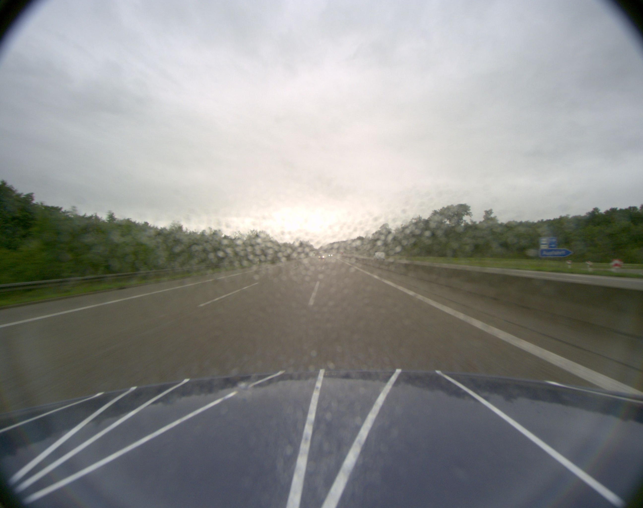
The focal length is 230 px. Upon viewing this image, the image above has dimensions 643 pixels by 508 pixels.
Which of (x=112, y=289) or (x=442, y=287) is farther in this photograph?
(x=112, y=289)

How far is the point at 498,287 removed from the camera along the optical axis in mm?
7015

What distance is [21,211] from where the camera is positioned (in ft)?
128

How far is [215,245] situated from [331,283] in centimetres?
2567

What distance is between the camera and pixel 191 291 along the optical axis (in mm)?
11413

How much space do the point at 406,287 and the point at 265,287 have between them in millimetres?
7049

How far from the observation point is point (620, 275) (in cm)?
1731

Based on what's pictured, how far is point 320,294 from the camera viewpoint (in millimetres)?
9372

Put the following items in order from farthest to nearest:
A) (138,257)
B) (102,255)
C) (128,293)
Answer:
(138,257) → (102,255) → (128,293)

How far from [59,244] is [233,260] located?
2341cm

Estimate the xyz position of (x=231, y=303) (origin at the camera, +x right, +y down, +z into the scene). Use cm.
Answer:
(-331, 170, 818)

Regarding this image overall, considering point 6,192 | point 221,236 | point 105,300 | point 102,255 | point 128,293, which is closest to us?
point 105,300

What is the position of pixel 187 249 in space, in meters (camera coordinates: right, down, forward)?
(-15.40, -0.80, 25.69)

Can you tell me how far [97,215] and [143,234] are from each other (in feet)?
202

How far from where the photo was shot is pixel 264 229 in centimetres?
6068

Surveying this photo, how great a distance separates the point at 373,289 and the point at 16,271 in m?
19.2

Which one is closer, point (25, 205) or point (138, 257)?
point (138, 257)

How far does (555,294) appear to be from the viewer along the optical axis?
5241 millimetres

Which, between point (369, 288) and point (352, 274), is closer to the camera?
point (369, 288)

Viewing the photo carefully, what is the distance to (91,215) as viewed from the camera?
57585mm

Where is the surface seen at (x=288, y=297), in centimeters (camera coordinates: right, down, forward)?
(-137, 163, 909)

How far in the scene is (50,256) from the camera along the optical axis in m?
13.0

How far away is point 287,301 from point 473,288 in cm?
676
